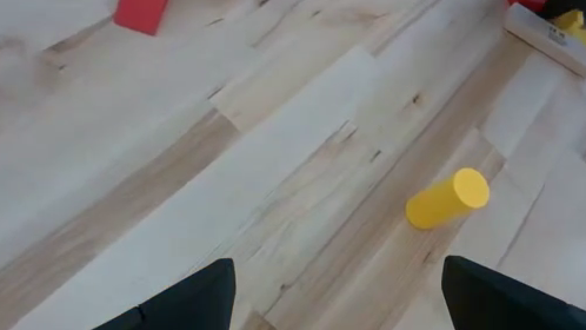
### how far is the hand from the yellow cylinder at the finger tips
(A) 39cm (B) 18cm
(B) 18cm

